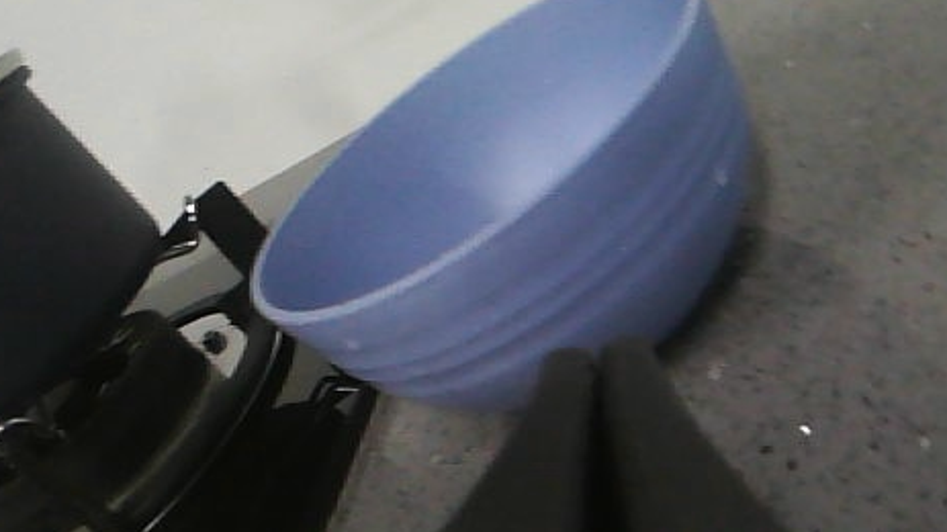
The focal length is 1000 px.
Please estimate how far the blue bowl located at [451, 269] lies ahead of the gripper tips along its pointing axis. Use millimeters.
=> About 90 mm.
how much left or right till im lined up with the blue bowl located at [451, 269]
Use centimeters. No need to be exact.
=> I'd say 3 cm left.
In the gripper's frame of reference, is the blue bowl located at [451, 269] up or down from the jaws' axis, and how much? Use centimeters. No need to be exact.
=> The gripper should go 3 cm down.
